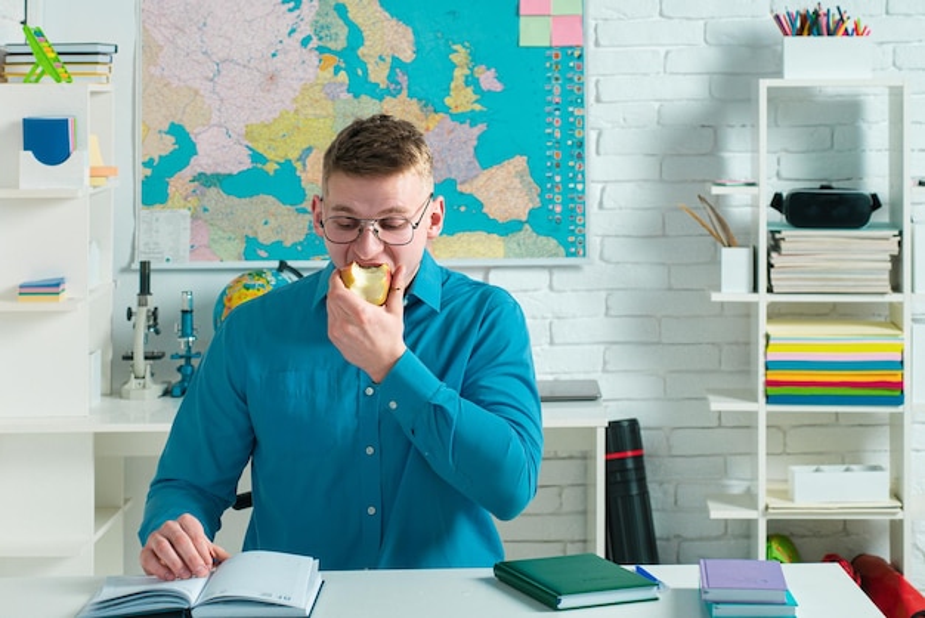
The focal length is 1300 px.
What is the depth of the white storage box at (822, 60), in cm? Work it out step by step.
Edge pixels: (782, 57), (872, 57)
Physical span ~ 23.4 cm
Span in pixels = 872 - 782 = 90 px
Distance = focal length * physical span / span in pixels = 1300 * 23.4 / 90 = 338.0 cm
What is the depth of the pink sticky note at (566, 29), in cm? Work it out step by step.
Edge pixels: (551, 31), (583, 31)
Physical span ~ 8.9 cm
Span in pixels = 583 - 551 = 32 px
Distance = focal length * physical span / span in pixels = 1300 * 8.9 / 32 = 361.6 cm
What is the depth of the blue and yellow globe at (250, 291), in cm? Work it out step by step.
Edge pixels: (212, 325), (301, 272)
Physical span ~ 26.9 cm
Span in pixels = sqrt((301 - 212)**2 + (325 - 272)**2) = 104 px
Distance = focal length * physical span / span in pixels = 1300 * 26.9 / 104 = 336.2 cm
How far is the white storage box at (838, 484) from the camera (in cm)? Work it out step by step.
Edge pixels: (788, 485), (889, 483)
Physical span ~ 26.5 cm
Span in pixels = sqrt((889 - 788)**2 + (485 - 483)**2) = 101 px
Distance = focal length * physical span / span in pixels = 1300 * 26.5 / 101 = 341.1 cm
